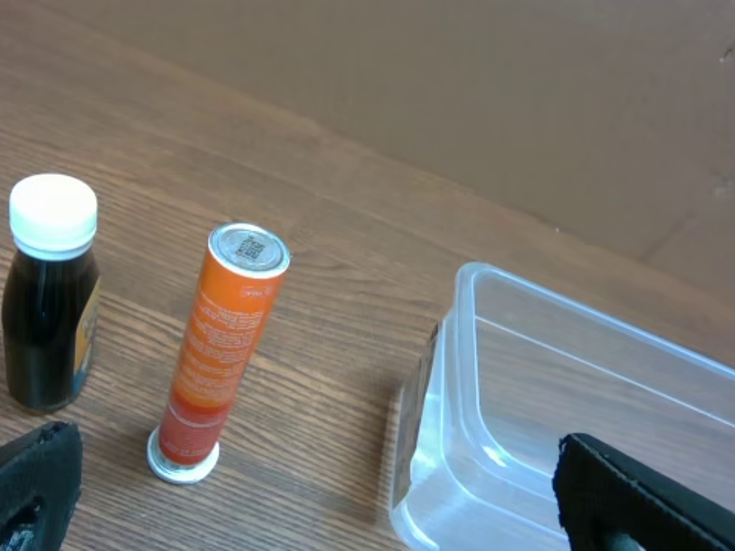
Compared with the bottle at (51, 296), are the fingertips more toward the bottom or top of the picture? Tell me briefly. The fingertips are nearer the bottom of the picture than the bottle at (51, 296).
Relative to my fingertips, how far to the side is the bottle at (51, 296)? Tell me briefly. For the bottle at (51, 296): 102 mm to the left.
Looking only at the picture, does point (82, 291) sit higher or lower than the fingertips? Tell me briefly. In the picture, point (82, 291) appears higher than the fingertips.
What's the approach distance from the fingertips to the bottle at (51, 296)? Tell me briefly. The bottle at (51, 296): 96 mm.
